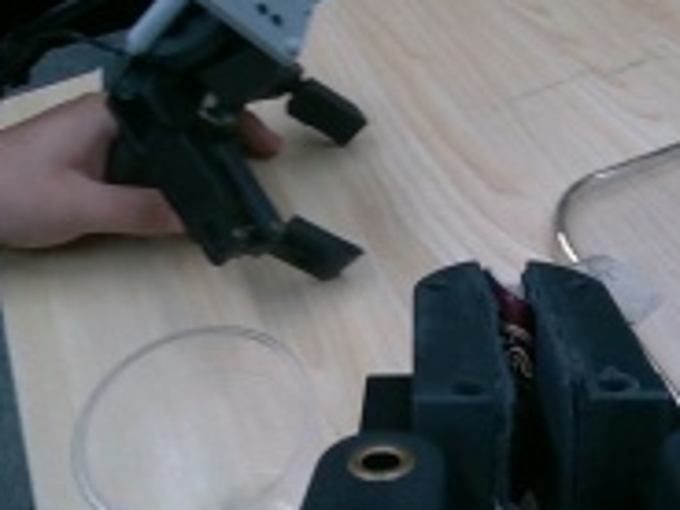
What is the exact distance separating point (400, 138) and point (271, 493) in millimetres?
212

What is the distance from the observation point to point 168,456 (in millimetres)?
341

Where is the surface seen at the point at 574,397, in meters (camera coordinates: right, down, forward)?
(0.023, 0.014, 0.075)

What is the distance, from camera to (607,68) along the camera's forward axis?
0.465m

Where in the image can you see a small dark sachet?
(511,330)

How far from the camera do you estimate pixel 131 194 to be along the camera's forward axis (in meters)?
0.389

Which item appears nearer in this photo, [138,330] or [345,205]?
[138,330]

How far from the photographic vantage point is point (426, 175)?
428 mm

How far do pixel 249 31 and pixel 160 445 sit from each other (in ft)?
0.566

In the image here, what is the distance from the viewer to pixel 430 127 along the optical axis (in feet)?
1.483

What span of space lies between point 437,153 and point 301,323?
0.422 ft

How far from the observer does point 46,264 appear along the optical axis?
0.421 metres

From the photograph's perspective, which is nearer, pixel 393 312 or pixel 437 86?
pixel 393 312

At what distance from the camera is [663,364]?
333mm

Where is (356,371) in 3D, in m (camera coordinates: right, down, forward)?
(0.008, 0.051, 0.354)

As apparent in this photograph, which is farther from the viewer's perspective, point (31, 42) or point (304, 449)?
point (31, 42)

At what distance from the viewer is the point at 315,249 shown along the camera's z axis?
14.35 inches

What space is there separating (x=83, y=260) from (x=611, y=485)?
1.243ft
